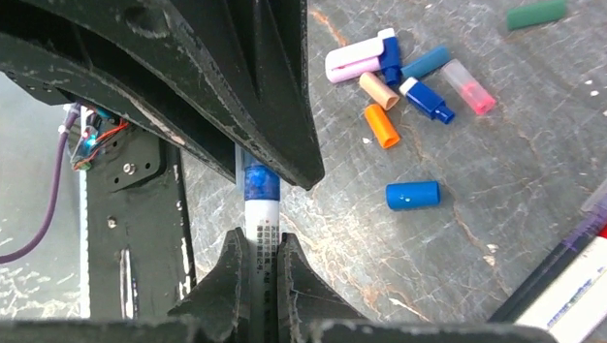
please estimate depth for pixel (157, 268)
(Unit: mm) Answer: Relative to the camera, pixel (157, 268) sits at a depth of 342 millimetres.
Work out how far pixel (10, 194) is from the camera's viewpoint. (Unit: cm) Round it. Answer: In this image, the depth of pixel (10, 194) is roughly 46 centimetres.
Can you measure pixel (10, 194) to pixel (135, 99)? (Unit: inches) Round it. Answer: From pixel (10, 194) to pixel (135, 99) it is 18 inches.
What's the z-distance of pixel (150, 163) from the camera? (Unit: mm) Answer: Pixel (150, 163) appears at a camera distance of 367 millimetres.
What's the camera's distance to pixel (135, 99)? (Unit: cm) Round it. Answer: From the viewpoint of this photo, pixel (135, 99) is 10 centimetres away.
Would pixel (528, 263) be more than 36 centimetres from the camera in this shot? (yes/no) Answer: No
